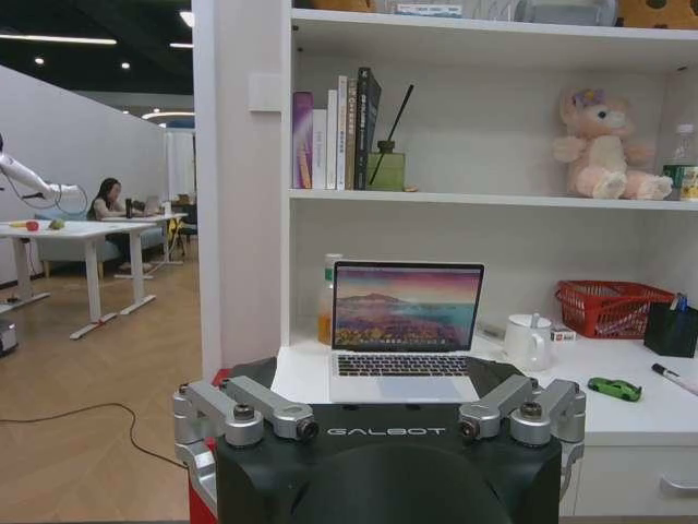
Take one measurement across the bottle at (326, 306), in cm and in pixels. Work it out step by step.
Physical size ≈ 20.5 cm
Endpoints: (322, 342), (333, 254)
Size in pixels = √((333 - 322)² + (342 - 254)²) = 89 px
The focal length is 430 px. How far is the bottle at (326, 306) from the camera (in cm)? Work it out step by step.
Depth = focal length · physical size / size in pixels = 430 · 20.5 / 89 = 99.0 cm
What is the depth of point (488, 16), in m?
0.93
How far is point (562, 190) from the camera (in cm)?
115.2
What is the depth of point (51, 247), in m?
4.72
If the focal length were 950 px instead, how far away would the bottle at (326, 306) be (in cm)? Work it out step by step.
Depth = focal length · physical size / size in pixels = 950 · 20.5 / 89 = 218.8 cm
